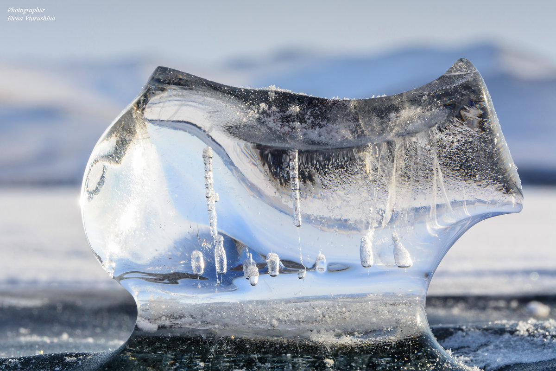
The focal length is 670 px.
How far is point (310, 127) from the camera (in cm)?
45.2
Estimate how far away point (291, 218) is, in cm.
44.3
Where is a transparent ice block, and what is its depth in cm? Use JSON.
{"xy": [292, 206], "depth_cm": 44.3}
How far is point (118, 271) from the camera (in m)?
0.455
